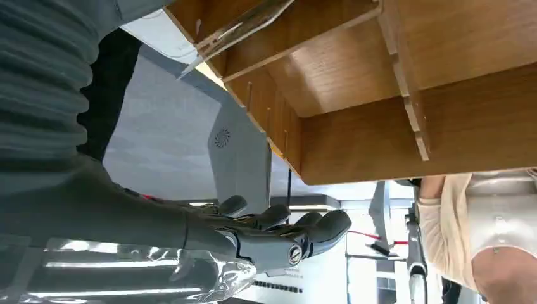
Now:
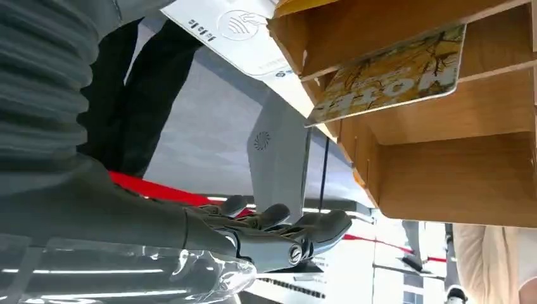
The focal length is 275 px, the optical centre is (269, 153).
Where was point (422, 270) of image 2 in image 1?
[390, 254]
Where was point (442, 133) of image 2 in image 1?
[351, 101]
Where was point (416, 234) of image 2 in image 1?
[382, 221]
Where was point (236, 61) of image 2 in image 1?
[152, 42]
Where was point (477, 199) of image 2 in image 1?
[380, 158]
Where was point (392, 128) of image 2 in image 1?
[307, 100]
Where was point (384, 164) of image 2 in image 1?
[304, 136]
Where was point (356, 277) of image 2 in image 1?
[330, 268]
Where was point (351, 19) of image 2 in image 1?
out of view
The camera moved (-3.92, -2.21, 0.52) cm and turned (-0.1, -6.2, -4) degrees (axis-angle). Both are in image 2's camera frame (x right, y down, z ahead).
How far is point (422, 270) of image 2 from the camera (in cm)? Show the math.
Same point in image 1: (390, 254)
Lens distortion: small
Corrected for the turn = (390, 254) rotated by (0.1, 6.2, 4) degrees = (419, 269)
Shift in x = 419 - 422 = -3 px, too small to triangulate
Depth by eye ≈ 301.7 cm
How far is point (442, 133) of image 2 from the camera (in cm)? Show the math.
Same point in image 1: (351, 101)
Lens distortion: small
Corrected for the turn = (351, 101) rotated by (0.1, 6.2, 4) degrees = (388, 106)
Shift in x = 388 - 442 = -54 px
Pixels from centre = 388 - 269 = 119 px
Depth = (focal length · move right - pixels from centre · move ahead) / shift = (275 · (-3.92) - 119 · 0.52) / (-54) = (-1078 - 61.88) / (-54) = -1139.88 / (-54) = 21.1 cm
